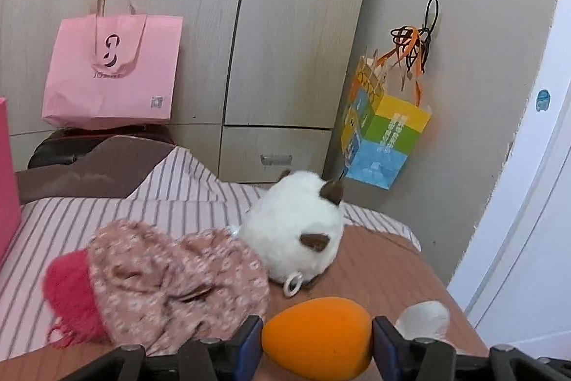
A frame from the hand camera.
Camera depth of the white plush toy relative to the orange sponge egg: farther.
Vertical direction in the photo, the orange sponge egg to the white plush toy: up.
